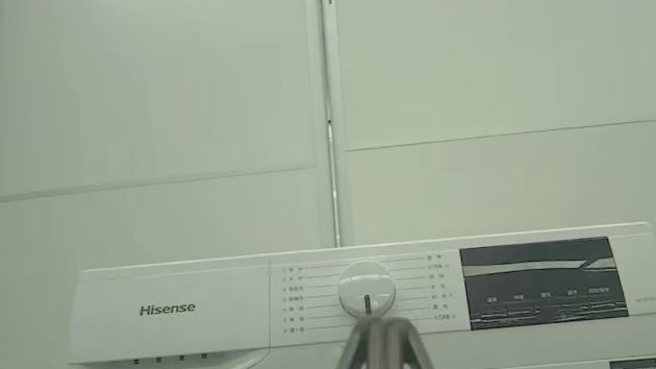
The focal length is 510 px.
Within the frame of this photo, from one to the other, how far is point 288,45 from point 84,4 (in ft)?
1.666

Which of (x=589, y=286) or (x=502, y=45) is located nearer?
(x=589, y=286)

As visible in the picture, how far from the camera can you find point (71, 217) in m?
1.134

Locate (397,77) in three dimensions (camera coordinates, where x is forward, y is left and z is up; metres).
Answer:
(1.115, -0.149, 0.221)

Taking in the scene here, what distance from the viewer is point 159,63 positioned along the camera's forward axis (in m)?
1.227

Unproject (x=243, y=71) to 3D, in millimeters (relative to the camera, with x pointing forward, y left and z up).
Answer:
(1186, 180, 240)

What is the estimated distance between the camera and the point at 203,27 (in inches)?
48.68

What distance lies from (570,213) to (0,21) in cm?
137.7

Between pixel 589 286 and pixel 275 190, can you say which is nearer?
pixel 589 286

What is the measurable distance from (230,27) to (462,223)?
675 millimetres

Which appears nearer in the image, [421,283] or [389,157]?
[421,283]

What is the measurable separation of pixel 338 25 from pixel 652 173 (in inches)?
28.50

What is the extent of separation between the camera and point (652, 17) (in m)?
1.067

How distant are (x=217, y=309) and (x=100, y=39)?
3.362 ft

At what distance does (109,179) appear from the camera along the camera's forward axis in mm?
1165

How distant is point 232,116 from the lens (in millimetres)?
1159

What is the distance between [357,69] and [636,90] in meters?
0.577

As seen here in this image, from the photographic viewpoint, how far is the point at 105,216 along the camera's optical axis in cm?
111.9

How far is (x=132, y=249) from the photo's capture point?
1088 millimetres

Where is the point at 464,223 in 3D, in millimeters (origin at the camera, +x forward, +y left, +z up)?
(1004, -276, -77)

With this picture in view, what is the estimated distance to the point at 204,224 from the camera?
1085 millimetres
